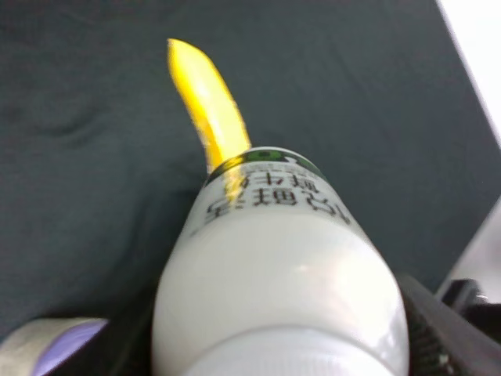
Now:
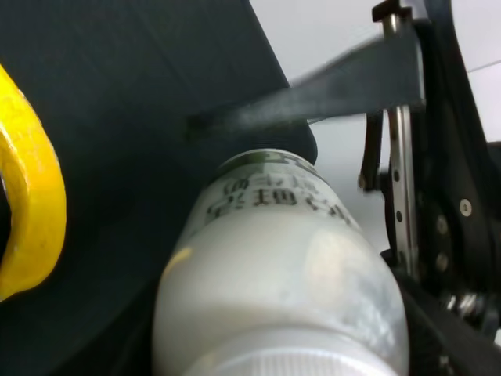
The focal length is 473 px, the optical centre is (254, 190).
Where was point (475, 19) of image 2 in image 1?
out of view
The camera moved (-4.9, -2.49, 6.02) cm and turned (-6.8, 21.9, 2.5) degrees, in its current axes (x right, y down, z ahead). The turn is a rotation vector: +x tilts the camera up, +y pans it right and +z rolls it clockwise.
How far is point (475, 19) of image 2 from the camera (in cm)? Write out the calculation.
In image 1: out of view, so can't triangulate
Depth by eye ≈ 52.2 cm
